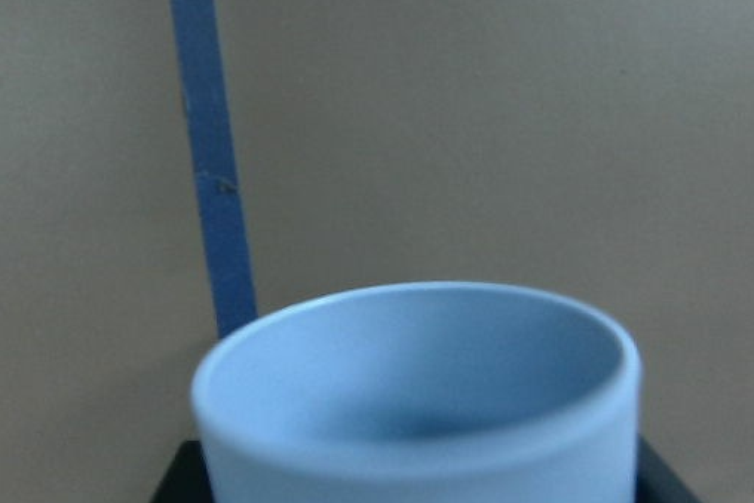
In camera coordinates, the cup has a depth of 15.1 cm.
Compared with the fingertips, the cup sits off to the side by 0.2 cm right.
